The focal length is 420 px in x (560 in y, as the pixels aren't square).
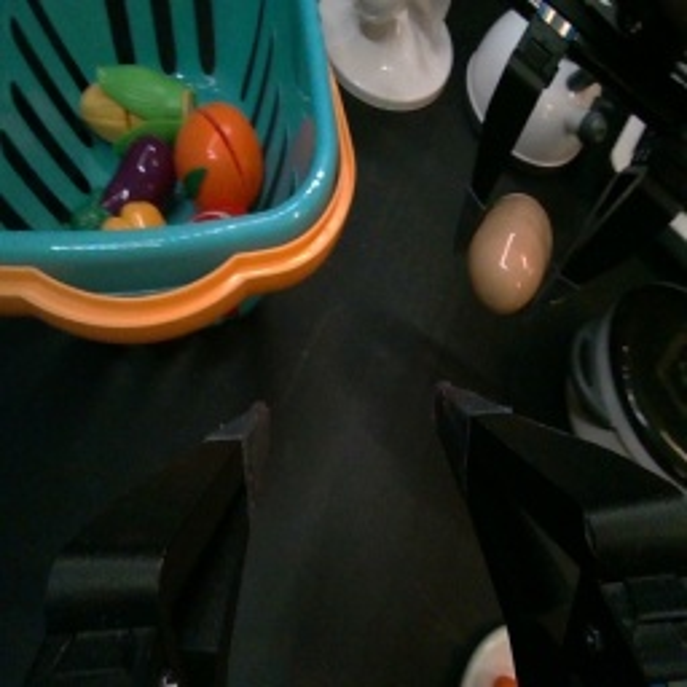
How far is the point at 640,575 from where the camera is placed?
0.072 metres

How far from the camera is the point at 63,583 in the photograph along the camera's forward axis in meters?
0.068

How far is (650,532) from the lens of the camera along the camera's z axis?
0.072 meters

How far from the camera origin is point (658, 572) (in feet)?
0.236

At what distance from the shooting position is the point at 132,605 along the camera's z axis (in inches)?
2.69

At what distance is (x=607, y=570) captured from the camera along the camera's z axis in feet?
0.234

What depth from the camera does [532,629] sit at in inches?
3.93
